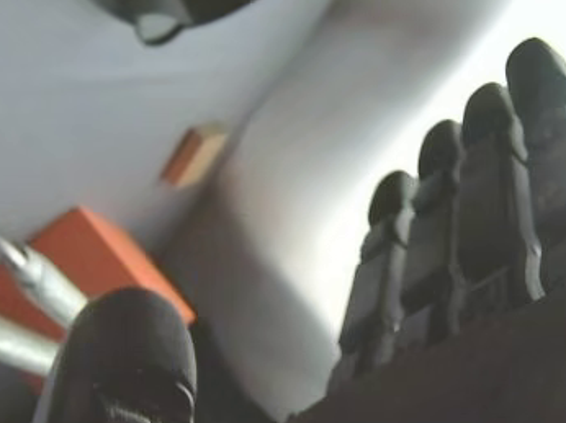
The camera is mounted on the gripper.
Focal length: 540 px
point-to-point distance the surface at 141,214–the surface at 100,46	25.1 centimeters.
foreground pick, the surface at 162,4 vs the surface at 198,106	The surface at 162,4.
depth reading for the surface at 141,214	55.0 centimeters.
